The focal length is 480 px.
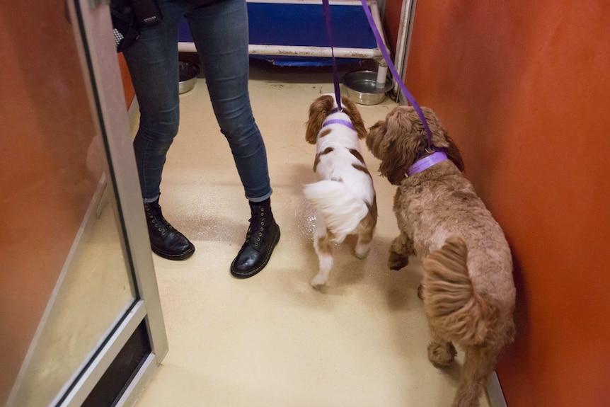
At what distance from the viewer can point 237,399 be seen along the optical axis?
54.2 inches

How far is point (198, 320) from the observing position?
160 cm

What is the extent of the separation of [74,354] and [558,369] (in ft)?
3.79

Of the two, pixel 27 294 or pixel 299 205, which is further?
pixel 299 205

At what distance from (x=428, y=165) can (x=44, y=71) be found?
3.71ft

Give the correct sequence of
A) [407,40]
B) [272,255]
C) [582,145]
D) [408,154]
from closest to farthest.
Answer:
[582,145], [408,154], [272,255], [407,40]

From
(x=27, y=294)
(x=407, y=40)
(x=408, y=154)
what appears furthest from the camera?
(x=407, y=40)

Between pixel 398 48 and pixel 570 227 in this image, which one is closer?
pixel 570 227

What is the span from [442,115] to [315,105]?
0.59 m

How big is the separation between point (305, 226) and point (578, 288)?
1.15 m

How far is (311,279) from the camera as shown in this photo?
1760 mm

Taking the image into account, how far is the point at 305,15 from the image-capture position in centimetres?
298

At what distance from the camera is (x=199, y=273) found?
5.79ft

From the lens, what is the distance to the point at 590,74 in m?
1.03

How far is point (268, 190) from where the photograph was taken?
69.1 inches

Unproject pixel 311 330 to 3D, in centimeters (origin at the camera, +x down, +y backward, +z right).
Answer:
(42, -158, 2)

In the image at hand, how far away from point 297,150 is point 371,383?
1.34m

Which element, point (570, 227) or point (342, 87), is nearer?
point (570, 227)

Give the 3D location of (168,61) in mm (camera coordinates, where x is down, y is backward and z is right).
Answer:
(-392, -1310, -377)

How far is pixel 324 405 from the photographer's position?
4.51 feet

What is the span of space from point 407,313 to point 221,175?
1105 millimetres

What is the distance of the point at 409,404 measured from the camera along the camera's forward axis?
1.38m

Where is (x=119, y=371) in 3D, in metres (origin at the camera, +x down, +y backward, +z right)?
(0.45, -1.28, -0.50)
